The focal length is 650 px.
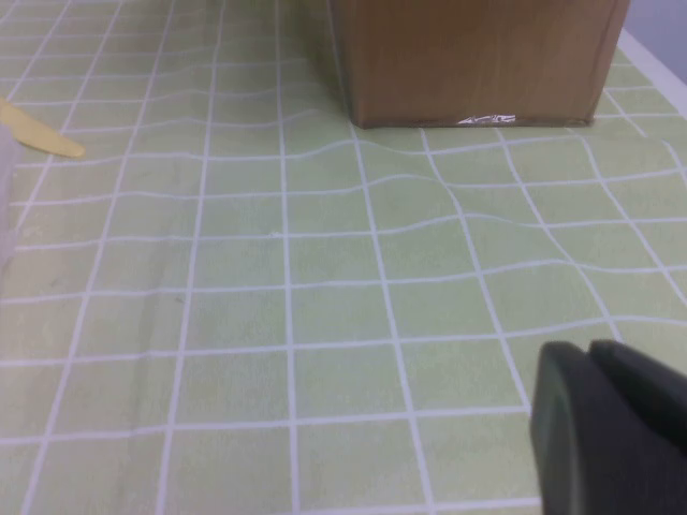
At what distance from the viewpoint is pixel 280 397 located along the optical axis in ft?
0.882

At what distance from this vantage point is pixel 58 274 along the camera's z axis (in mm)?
326

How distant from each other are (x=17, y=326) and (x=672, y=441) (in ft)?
0.946

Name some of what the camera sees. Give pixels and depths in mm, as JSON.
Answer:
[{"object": "cardboard box", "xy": [472, 55], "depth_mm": 400}, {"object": "yellow utensil", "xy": [38, 131], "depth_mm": 428}]

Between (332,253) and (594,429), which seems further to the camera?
(332,253)

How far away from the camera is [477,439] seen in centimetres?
25.3

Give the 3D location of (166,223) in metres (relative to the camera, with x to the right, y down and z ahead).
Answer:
(-0.092, -0.023, 0.356)

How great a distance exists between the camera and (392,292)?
1.032 feet

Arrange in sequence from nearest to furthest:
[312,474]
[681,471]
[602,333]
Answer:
1. [681,471]
2. [312,474]
3. [602,333]

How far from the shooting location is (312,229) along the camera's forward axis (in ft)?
1.156

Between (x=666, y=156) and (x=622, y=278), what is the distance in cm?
12.7

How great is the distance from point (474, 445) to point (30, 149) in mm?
327

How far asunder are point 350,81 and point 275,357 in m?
0.222

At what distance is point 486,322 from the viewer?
29.9 cm

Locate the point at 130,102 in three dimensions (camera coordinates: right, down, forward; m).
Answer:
(-0.143, -0.114, 0.458)

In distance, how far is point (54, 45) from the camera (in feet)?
1.749

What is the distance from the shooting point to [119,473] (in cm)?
24.3

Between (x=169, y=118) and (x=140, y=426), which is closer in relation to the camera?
(x=140, y=426)
